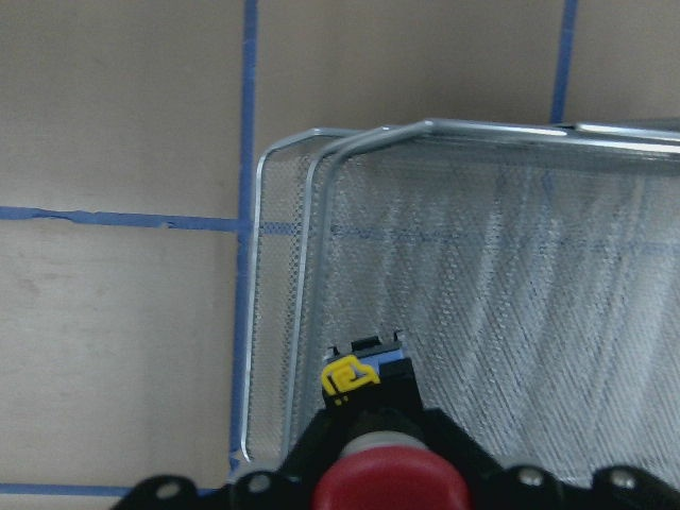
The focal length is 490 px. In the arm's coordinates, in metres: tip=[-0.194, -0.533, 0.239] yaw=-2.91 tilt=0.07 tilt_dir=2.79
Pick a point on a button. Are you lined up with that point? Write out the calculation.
Button: pixel (388, 481)
Going straight down, the gripper lands at: (378, 432)
Offset right in the picture ≈ -0.002 m
Offset up in the picture ≈ 0.008 m, ignoring height (the point only appears below the landing spot because of the viewpoint)
Picture right, in the arm's axes = (cos(yaw), sin(yaw)) = (cos(-2.91), sin(-2.91)) = (-0.973, -0.230)
Picture up, in the arm's axes = (-sin(yaw), cos(yaw)) = (0.230, -0.973)
Move = offset right × picture right + offset up × picture up = -0.002 × (-0.973, -0.230) + 0.008 × (0.230, -0.973) = (0.004, -0.007) m
New position = tip + move = (-0.194, -0.533) + (0.004, -0.007) = (-0.190, -0.540) m
Distance to move = √(0.004² + (-0.007)²) = 0.008 m
Lined up (within 0.02 m)? 0.008 < 0.02, so yes
